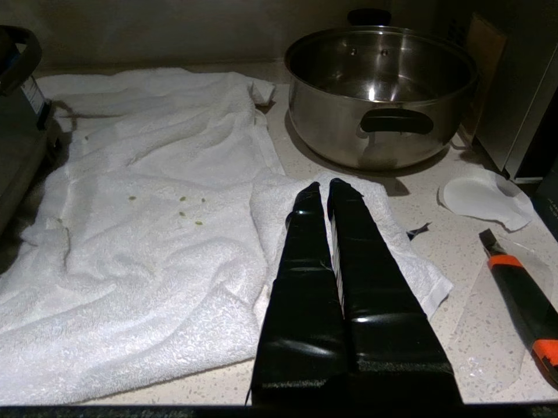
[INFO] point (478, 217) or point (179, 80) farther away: point (179, 80)
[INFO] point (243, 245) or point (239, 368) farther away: point (243, 245)
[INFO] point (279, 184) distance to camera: 16.9in
